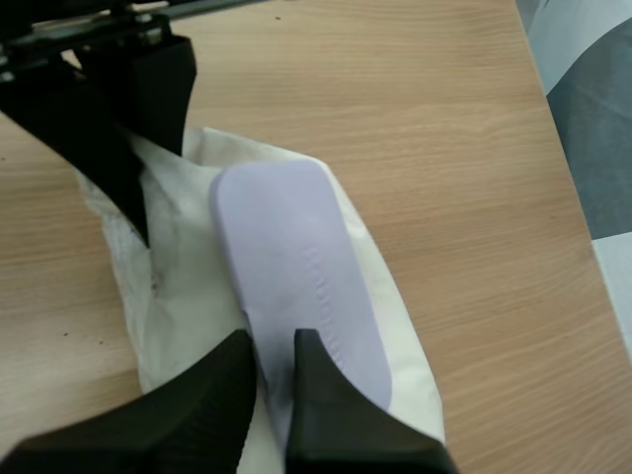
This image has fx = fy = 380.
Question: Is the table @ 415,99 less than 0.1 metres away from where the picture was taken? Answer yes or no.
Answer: no

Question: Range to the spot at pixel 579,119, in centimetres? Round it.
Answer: ~32 centimetres

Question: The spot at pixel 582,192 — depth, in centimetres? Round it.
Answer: ~32 centimetres

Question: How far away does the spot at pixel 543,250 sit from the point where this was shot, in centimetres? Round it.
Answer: ~30 centimetres

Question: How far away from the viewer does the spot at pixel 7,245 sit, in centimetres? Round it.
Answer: ~18 centimetres

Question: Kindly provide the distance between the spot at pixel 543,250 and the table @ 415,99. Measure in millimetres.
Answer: ~154 millimetres

